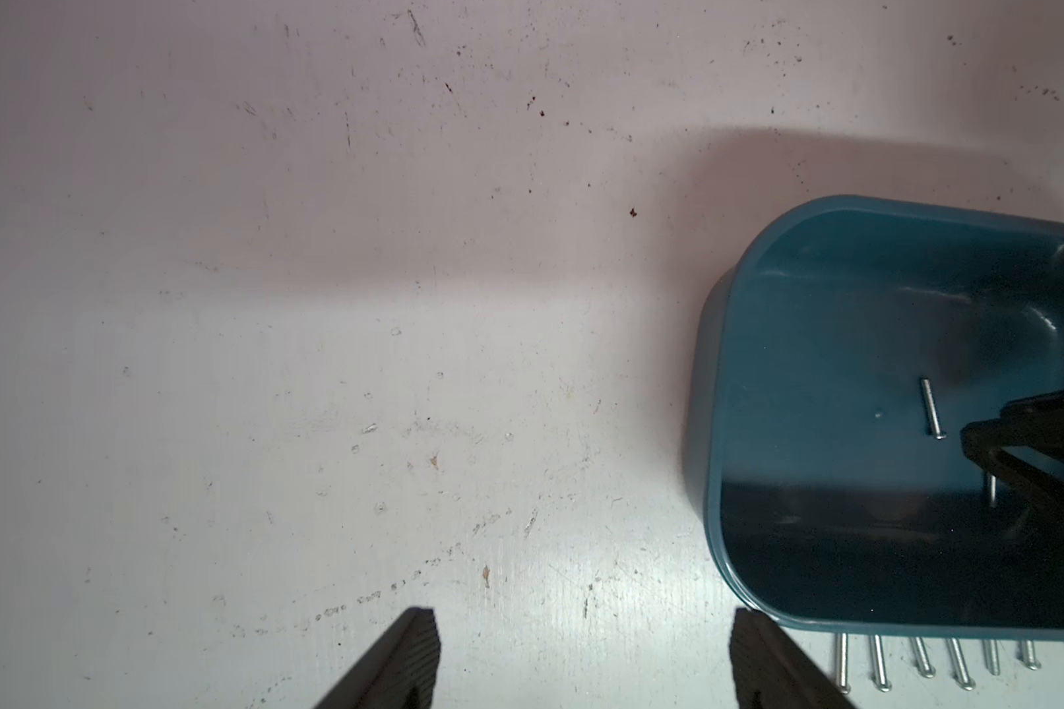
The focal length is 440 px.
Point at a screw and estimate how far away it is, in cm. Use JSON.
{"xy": [929, 398], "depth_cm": 24.6}
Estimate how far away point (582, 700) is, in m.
0.243
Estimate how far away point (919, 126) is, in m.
0.240
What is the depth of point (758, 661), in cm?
8.2
